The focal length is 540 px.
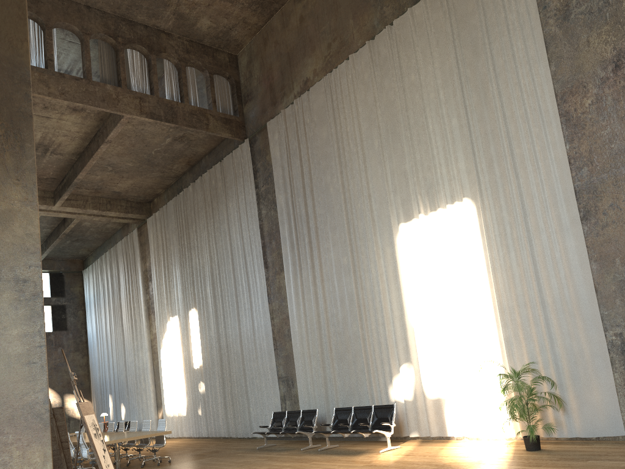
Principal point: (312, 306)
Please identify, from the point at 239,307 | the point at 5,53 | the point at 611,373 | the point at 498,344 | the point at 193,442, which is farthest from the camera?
the point at 193,442

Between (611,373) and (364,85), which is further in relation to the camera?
(364,85)

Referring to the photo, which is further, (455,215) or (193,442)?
(193,442)

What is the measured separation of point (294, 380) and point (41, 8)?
11037 millimetres

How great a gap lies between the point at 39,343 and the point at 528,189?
769 cm

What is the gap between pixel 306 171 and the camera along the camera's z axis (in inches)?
533

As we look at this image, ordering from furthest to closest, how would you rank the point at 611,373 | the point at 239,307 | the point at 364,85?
1. the point at 239,307
2. the point at 364,85
3. the point at 611,373

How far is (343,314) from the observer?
12.6m

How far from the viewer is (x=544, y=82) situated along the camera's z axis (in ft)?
28.8

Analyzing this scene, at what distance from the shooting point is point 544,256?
876 centimetres

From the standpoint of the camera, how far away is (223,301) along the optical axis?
1696 cm

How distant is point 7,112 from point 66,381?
2456 cm

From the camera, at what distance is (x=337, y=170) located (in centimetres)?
1270

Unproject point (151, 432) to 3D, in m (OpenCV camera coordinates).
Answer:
(-3.70, 2.89, 12.35)

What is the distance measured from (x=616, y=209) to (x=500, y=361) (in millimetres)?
3068

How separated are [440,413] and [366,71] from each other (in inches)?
298

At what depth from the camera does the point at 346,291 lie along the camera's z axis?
1245cm

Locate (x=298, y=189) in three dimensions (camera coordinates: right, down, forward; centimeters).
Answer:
(-36, -305, 1388)

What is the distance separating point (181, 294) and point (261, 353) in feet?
17.7

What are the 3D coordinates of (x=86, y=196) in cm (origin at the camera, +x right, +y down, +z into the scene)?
(-848, -413, 2010)

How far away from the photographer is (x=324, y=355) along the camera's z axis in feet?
43.2

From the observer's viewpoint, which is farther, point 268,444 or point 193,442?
point 193,442

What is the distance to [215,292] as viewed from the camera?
1734 centimetres
